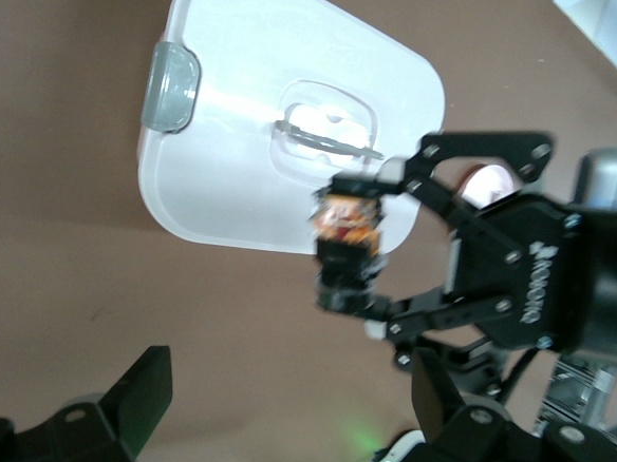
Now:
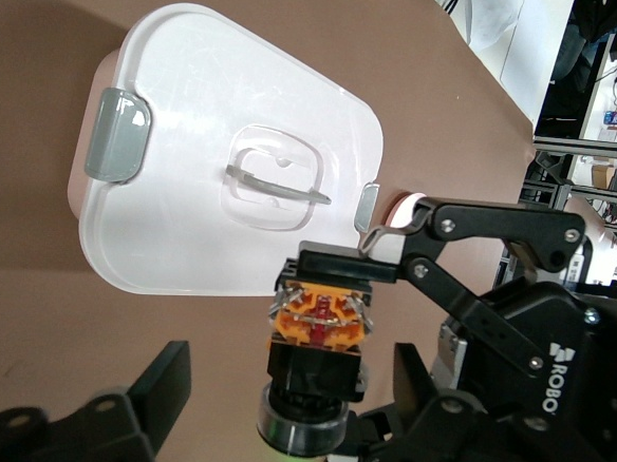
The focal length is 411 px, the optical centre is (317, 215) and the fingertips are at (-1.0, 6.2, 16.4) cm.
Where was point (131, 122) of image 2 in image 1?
[181, 74]
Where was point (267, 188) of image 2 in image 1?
[317, 142]
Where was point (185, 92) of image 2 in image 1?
[231, 45]
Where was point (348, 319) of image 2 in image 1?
[360, 220]
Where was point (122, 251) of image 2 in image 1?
[177, 199]
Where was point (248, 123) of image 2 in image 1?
[296, 77]
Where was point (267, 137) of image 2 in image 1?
[317, 92]
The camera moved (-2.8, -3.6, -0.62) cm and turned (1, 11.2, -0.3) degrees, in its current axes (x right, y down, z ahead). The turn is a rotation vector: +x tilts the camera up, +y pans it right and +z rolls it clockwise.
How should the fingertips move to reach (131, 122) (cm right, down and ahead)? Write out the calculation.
Same point in image 1: (181, 74)
Lens distortion: small
Without the rotation = (181, 74) rotated by (-1, -11.2, 0.3) degrees = (86, 69)
Parallax in y = 69 - 122 = -53 px
Pixels from centre = 69 - 215 = -146 px
Depth = (focal length * move down - pixels from centre * move ahead) / parallax = (411 * (-3.6) - (-146) * (-0.62)) / (-53) = (-1479.6 - 90.52) / (-53) = -1570.12 / (-53) = 29.6 cm
Right of the camera = (x - centre x) * depth / focal length = (131 - 317) * 29.6 / 411 = -13.4 cm
Down from the camera = (y - centre y) * depth / focal length = (122 - 215) * 29.6 / 411 = -6.7 cm
Offset = (right, down, depth) - fingertips = (-13.4, -6.7, 29.6) - (-1.0, 6.2, 16.4) = (-12.4, -12.9, 13.2) cm
If I closed now, would that point be between the fingertips? no
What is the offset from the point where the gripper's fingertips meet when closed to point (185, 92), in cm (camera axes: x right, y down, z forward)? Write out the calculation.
Same point in image 1: (231, 45)
Lens distortion: small
Without the rotation = (231, 45) rotated by (-1, -11.2, 0.3) degrees = (144, 42)
Parallax in y = 42 - 92 = -50 px
Pixels from centre = 42 - 215 = -173 px
Depth = (focal length * move down - pixels from centre * move ahead) / parallax = (411 * (-3.6) - (-173) * (-0.62)) / (-50) = (-1479.6 - 107.26) / (-50) = -1586.86 / (-50) = 31.7 cm
Right of the camera = (x - centre x) * depth / focal length = (185 - 317) * 31.7 / 411 = -10.2 cm
Down from the camera = (y - centre y) * depth / focal length = (92 - 215) * 31.7 / 411 = -9.5 cm
Offset = (right, down, depth) - fingertips = (-10.2, -9.5, 31.7) - (-1.0, 6.2, 16.4) = (-9.2, -15.7, 15.3) cm
If I closed now, would that point be between the fingertips? no
